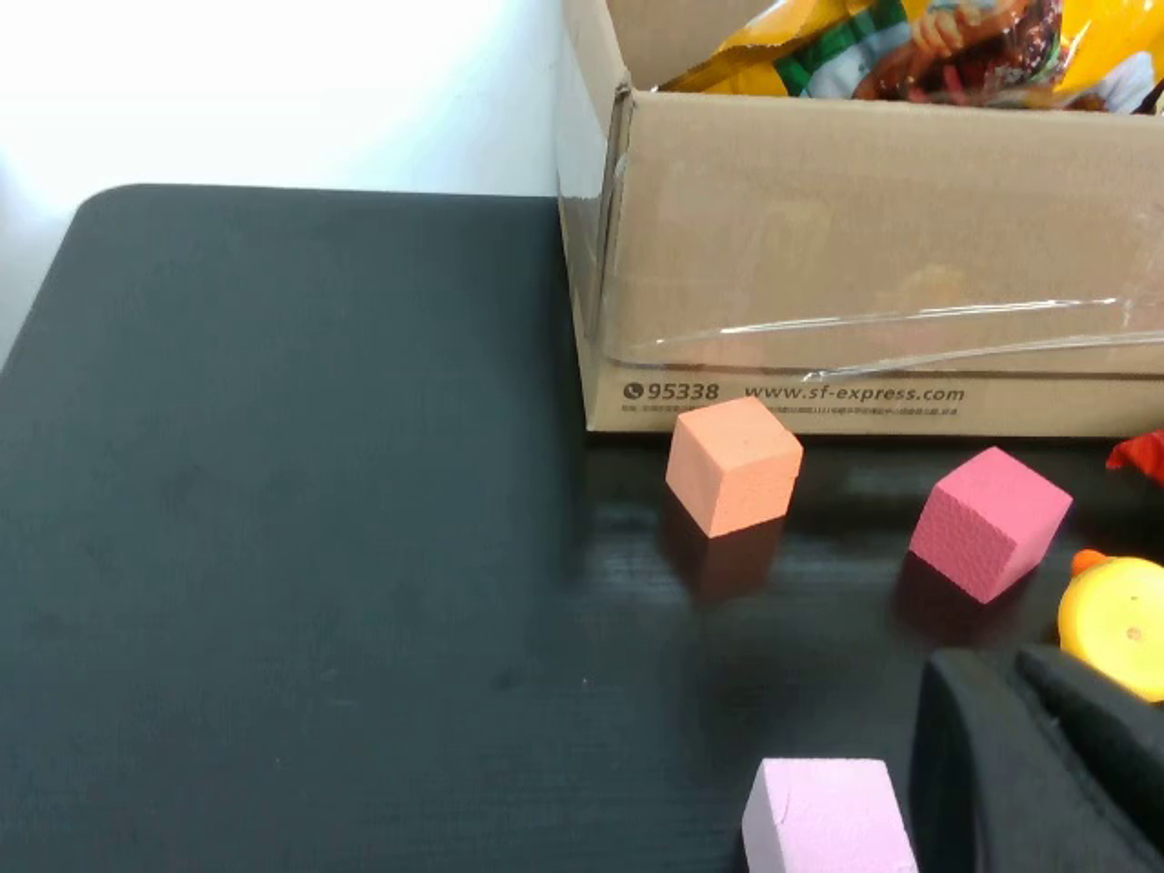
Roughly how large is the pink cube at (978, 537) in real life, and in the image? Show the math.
Real size ~ 5.0 cm
Edges: (950, 579), (1026, 468)
Size in the image = sqrt((1026 - 950)**2 + (579 - 468)**2) = 135 px
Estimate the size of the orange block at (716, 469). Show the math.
Real size ~ 5.5 cm
Edges: (668, 484), (798, 445)
Size in the image = sqrt((798 - 668)**2 + (484 - 445)**2) = 136 px
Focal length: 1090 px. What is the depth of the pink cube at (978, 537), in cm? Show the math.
Distance = focal length * real size / size in the image = 1090 * 5.0 / 135 = 40.4 cm
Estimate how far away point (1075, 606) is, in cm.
37.5
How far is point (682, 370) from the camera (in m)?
0.435
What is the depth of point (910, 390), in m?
0.453
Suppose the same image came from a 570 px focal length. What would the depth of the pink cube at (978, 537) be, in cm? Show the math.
Distance = focal length * real size / size in the image = 570 * 5.0 / 135 = 21.1 cm
